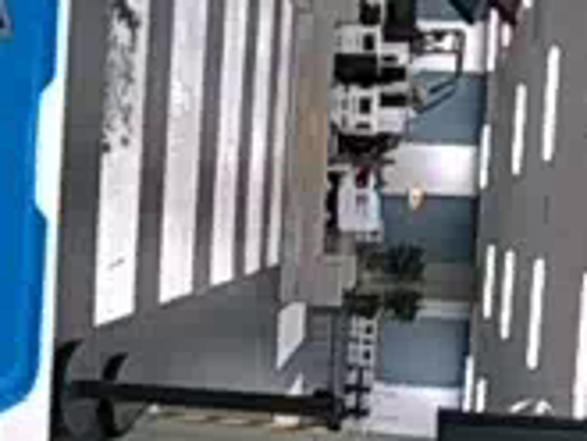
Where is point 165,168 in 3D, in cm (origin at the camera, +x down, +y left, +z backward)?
(-22.1, 55.8, -335.8)

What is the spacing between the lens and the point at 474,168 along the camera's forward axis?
32.250 ft

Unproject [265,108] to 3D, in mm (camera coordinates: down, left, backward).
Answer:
(-796, 206, -5553)

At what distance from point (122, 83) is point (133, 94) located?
94 millimetres

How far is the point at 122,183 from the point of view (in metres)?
2.897

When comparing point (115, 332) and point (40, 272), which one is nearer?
point (40, 272)

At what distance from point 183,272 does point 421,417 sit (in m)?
6.778

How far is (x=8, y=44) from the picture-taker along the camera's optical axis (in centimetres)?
47.4

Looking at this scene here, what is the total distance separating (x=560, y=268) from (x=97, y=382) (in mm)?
5515

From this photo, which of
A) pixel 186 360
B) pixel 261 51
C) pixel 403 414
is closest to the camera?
pixel 186 360

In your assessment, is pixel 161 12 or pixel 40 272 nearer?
pixel 40 272

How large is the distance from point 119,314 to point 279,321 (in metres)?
3.949

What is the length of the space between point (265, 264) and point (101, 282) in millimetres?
3263

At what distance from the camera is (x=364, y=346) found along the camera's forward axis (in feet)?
31.725

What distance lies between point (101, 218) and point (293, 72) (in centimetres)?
421.2

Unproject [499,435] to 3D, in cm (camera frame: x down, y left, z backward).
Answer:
(49.2, -46.8, -173.5)

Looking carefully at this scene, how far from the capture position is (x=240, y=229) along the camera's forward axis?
16.288 feet

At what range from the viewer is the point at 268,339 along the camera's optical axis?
628.5 cm

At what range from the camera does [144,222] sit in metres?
3.123

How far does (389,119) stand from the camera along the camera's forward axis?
9.314 meters

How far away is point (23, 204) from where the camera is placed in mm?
479

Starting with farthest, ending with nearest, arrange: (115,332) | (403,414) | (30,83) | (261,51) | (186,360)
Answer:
(403,414) > (261,51) > (186,360) > (115,332) > (30,83)

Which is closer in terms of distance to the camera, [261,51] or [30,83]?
[30,83]
